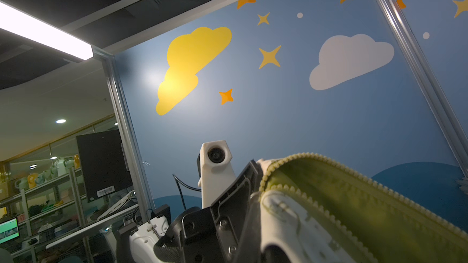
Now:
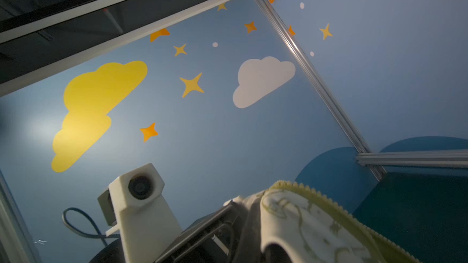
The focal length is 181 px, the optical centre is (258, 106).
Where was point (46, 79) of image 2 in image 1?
[157, 37]
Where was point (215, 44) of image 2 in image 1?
[300, 15]
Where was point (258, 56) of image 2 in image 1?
[349, 32]
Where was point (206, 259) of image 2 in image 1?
moved
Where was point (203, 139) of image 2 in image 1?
[272, 113]
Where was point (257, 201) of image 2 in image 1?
on the gripper
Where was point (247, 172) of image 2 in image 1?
hidden
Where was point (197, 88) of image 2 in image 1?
[274, 61]
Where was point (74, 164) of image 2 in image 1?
[170, 111]
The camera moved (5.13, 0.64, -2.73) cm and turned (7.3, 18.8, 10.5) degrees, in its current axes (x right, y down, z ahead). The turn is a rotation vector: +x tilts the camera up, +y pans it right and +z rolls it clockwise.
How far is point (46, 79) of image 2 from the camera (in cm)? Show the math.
Same point in image 1: (157, 37)
Lens distortion: small
Corrected for the turn = (157, 37) rotated by (-7.3, -18.8, -10.5) degrees = (51, 76)
Disparity in x = 51 - 46 = 5 px, too small to triangulate
Estimated depth ≈ 59.3 cm
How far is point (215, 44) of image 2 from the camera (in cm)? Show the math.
Same point in image 1: (300, 15)
Lens distortion: small, but non-square pixels can throw off triangulation
Estimated depth ≈ 75.4 cm
